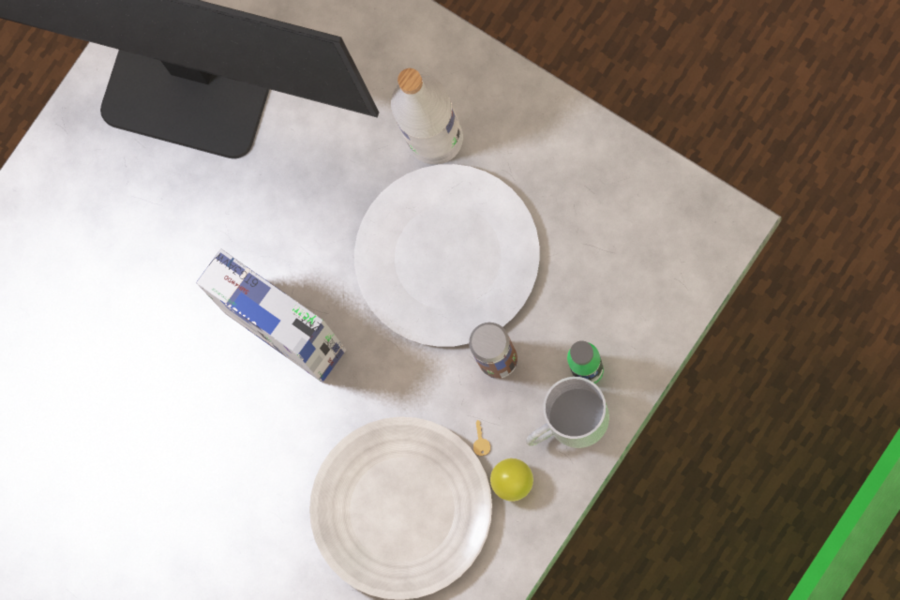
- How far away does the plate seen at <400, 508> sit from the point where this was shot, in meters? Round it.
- Roughly 4.1 m from the viewpoint.
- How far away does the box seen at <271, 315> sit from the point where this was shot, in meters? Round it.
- Roughly 3.9 m from the viewpoint.
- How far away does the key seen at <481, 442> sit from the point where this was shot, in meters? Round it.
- Roughly 4.1 m from the viewpoint.
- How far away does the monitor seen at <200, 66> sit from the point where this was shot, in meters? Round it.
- Roughly 4.1 m from the viewpoint.
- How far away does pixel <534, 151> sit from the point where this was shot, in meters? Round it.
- Roughly 4.1 m from the viewpoint.
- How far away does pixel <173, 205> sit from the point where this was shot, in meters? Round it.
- Roughly 4.2 m from the viewpoint.
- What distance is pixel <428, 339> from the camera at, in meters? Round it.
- That's 4.1 m.
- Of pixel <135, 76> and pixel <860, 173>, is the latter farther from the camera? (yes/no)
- yes
